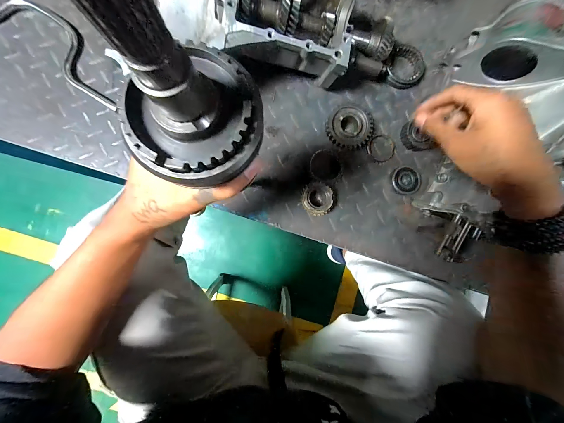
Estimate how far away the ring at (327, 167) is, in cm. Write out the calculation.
Opposite edges: (309, 165), (341, 165)
Actual size ≈ 5.7 cm
Size in the image = 341 - 309 = 32 px
Focal length ≈ 240 px
Depth = focal length · actual size / size in the image = 240 · 5.7 / 32 = 42.8 cm
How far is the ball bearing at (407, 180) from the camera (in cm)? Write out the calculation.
Opposite edges: (391, 180), (420, 180)
Actual size ≈ 5.2 cm
Size in the image = 420 - 391 = 29 px
Depth = focal length · actual size / size in the image = 240 · 5.2 / 29 = 43.0 cm
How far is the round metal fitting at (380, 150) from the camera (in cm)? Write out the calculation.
Opposite edges: (366, 149), (395, 149)
Actual size ≈ 5.2 cm
Size in the image = 395 - 366 = 29 px
Depth = focal length · actual size / size in the image = 240 · 5.2 / 29 = 43.0 cm
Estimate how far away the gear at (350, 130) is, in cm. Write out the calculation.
Opposite edges: (325, 127), (374, 127)
Actual size ≈ 8.5 cm
Size in the image = 374 - 325 = 49 px
Depth = focal length · actual size / size in the image = 240 · 8.5 / 49 = 41.6 cm
